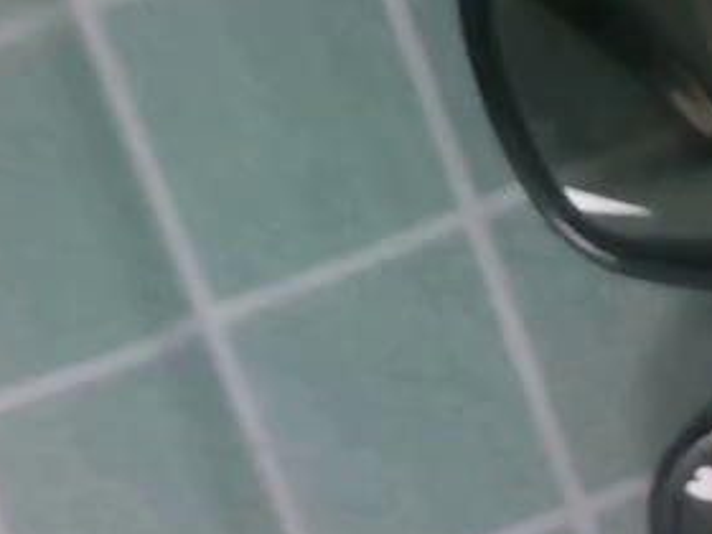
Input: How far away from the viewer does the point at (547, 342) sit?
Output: About 0.221m from the camera.
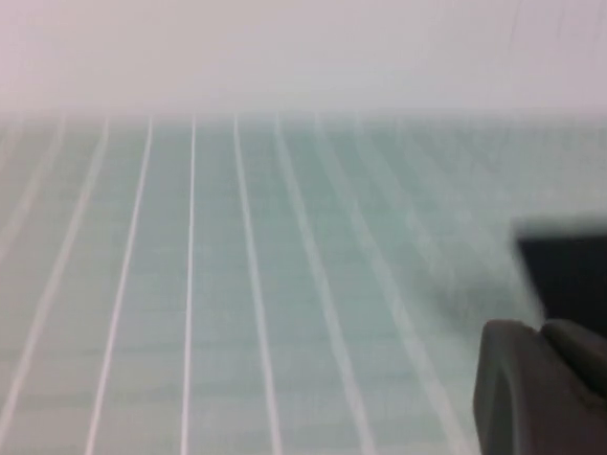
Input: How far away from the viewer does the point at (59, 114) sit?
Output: About 0.693m from the camera.
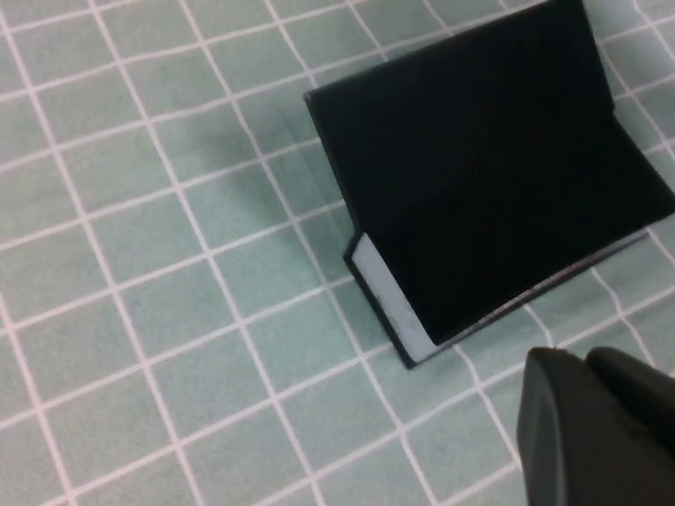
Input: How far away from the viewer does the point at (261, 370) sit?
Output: About 0.304m from the camera.
